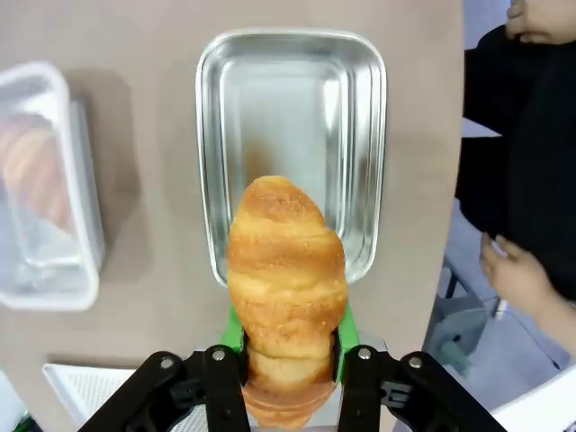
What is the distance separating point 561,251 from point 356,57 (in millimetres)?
362

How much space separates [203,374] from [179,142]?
20.5 cm

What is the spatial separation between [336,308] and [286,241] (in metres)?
0.030

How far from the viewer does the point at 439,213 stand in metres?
0.309

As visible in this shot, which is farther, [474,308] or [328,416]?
[474,308]

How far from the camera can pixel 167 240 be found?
277mm

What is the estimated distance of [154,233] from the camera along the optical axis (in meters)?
0.273

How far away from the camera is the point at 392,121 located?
0.270 meters

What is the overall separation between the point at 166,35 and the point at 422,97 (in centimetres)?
22.8

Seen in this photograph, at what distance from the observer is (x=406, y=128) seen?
0.896ft

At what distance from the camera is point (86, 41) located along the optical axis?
20.6 centimetres

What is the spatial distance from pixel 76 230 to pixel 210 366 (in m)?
0.172

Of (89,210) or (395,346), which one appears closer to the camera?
(89,210)

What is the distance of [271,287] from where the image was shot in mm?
106

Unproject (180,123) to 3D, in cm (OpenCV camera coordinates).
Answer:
(-8.7, -8.0, 24.5)

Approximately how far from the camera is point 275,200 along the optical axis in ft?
0.367

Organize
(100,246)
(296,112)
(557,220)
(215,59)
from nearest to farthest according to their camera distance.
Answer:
(215,59) < (100,246) < (296,112) < (557,220)

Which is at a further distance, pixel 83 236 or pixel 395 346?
pixel 395 346

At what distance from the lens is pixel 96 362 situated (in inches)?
12.33

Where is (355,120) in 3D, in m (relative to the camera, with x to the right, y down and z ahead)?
(0.053, -0.082, 0.249)

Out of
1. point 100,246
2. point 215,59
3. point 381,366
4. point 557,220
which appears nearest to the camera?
point 381,366

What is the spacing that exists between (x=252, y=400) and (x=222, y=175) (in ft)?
0.595

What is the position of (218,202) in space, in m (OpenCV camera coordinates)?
(-0.053, -0.015, 0.240)
